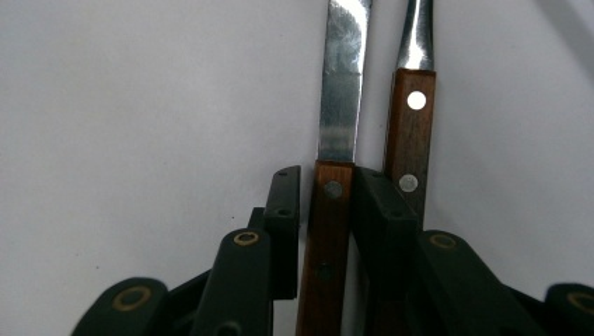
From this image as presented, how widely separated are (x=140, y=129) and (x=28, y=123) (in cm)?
4.2

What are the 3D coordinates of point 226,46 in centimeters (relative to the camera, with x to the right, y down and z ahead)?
(-2.5, -4.2, 10.6)

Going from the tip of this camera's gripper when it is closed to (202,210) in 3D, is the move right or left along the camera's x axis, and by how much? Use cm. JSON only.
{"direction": "left", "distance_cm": 4.3}

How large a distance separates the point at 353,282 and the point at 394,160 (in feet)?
0.130

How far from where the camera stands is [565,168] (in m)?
0.105

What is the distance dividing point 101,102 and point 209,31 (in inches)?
1.84

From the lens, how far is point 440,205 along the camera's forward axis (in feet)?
0.356

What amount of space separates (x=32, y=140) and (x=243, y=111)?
0.078 meters

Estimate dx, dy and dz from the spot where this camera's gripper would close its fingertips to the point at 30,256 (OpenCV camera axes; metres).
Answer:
(-0.108, 0.027, 0.000)

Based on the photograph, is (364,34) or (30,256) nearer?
(364,34)

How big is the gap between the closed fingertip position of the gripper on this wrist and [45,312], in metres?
0.113

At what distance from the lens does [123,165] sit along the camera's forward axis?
4.32 inches

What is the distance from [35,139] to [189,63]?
0.209 feet

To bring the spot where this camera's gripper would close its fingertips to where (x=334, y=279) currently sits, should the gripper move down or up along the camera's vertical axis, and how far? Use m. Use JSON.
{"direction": "down", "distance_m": 0.026}

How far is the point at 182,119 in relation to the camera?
0.355 feet

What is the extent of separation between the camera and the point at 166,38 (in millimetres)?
107

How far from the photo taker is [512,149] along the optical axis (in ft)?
0.346

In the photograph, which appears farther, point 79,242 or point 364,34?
point 79,242

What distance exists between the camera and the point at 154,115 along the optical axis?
0.108m

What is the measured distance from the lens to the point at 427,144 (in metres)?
0.098

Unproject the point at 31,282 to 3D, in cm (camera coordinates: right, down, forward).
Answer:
(-9.9, 4.3, 11.3)

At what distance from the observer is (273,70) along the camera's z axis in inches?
4.18

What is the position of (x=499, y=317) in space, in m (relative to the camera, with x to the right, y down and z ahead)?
(0.031, 0.023, 0.047)

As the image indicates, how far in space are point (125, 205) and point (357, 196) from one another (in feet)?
0.274
